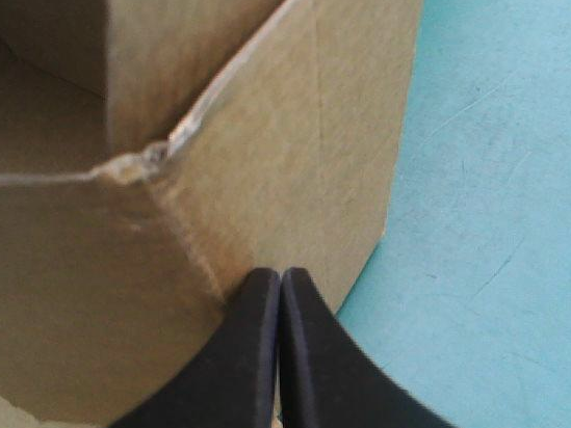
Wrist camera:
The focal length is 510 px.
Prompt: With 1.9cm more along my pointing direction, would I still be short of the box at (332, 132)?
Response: yes

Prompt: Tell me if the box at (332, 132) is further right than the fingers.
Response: yes

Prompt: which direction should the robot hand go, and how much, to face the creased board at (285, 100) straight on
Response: right by 0.1cm, up by 4.9cm

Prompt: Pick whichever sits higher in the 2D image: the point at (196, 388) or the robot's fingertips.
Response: the robot's fingertips

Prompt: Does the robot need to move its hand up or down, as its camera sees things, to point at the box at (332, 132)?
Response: up

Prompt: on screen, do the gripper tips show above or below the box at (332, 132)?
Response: below

